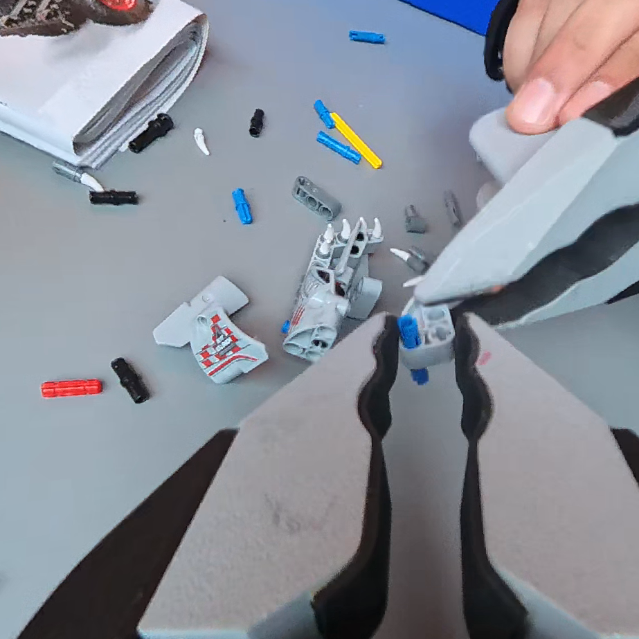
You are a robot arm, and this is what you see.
<question>Looking at this photo, what's the depth of the spot at x=479, y=41?</question>
<answer>42.7 cm</answer>
<question>The spot at x=93, y=417 and the spot at x=574, y=500: which of them is farther from the lens?</question>
<answer>The spot at x=93, y=417</answer>
<question>Say which is nearer to the lens: the spot at x=192, y=381 or the spot at x=542, y=95.</question>
<answer>The spot at x=542, y=95</answer>
<question>Given the spot at x=471, y=269 and the spot at x=99, y=300, return the one farther from the camera.</question>
<answer>The spot at x=99, y=300</answer>
<question>Quick check: how far is the spot at x=542, y=95 from the spot at x=99, y=300?</question>
<answer>16.2 cm</answer>
<question>If you stretched a string from the spot at x=471, y=269 straight to the spot at x=93, y=417, how long would it be?</question>
<answer>12.8 cm</answer>
